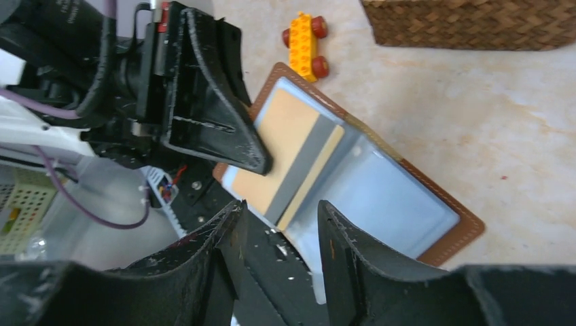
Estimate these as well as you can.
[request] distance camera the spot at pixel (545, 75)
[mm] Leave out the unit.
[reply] 268
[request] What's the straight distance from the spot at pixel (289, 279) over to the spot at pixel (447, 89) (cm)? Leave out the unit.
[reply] 27.6
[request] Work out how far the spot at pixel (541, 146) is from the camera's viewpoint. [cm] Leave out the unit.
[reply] 25.6
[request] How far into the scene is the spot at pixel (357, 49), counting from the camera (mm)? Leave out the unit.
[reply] 380
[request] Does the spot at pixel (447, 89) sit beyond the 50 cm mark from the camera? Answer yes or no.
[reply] No.
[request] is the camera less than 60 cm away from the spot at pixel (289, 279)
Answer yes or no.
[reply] Yes.
